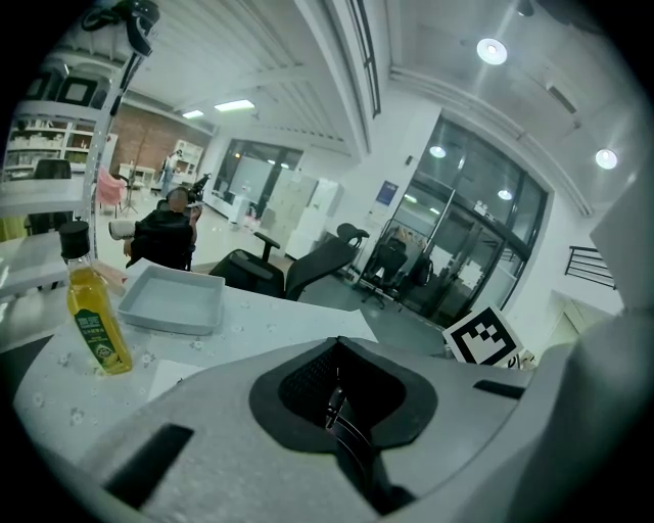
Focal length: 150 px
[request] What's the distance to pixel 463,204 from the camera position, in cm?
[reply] 257.0 cm
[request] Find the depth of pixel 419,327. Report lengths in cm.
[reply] 259.5 cm
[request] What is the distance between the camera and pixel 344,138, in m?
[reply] 2.189 m
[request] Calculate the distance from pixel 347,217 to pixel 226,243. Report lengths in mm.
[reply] 2405 mm
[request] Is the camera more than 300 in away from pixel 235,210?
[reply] no
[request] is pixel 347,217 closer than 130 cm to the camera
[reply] no
